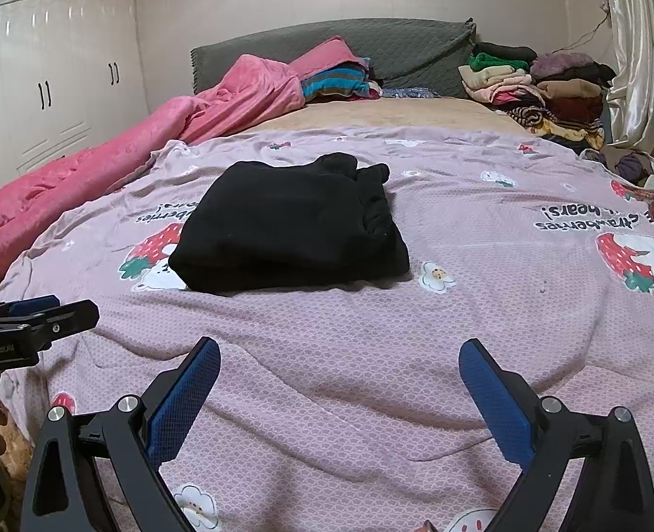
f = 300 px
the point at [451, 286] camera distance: 21.6 cm.
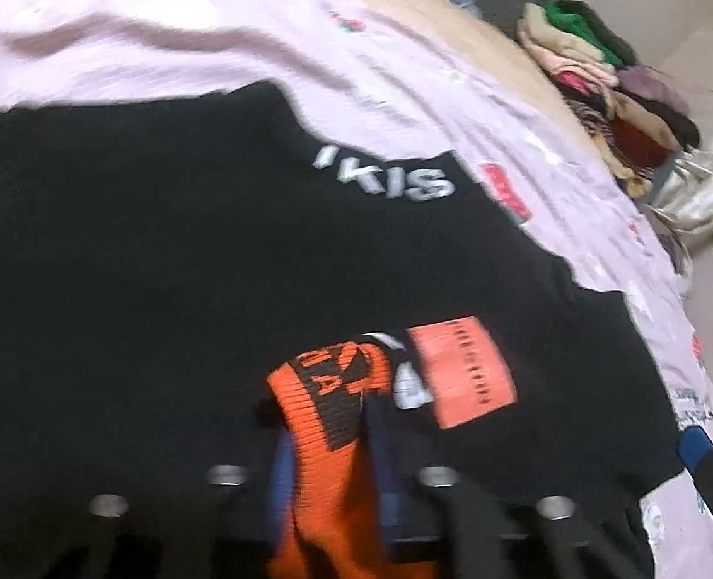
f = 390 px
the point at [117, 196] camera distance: 11.5 cm.
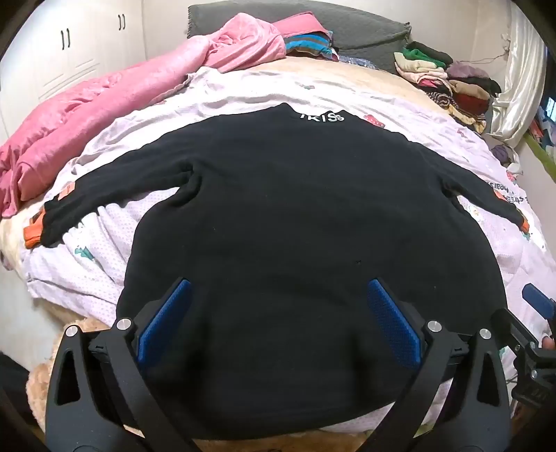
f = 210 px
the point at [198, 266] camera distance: 15.8 cm.
